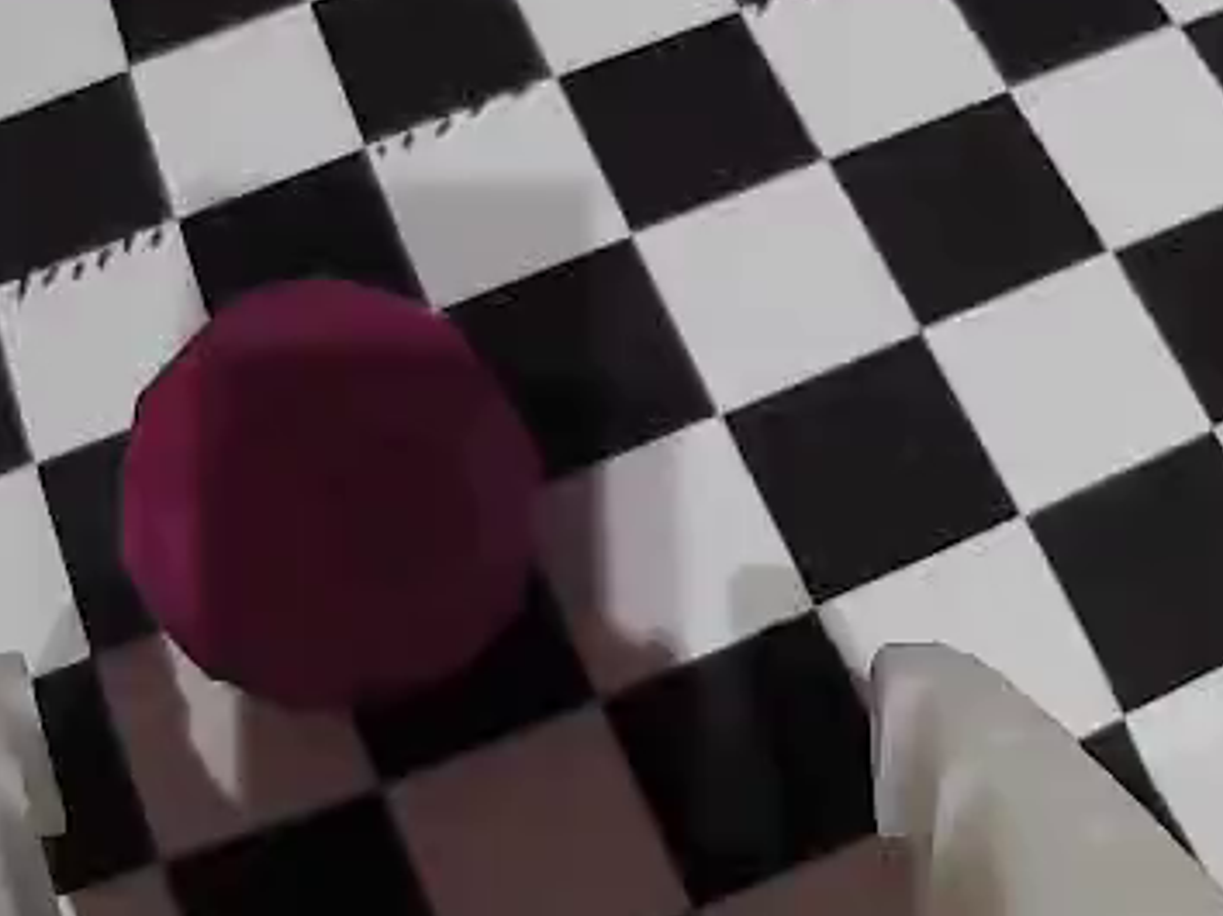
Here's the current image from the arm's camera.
How broad is the pink ball?
A) 3cm B) 5cm
A
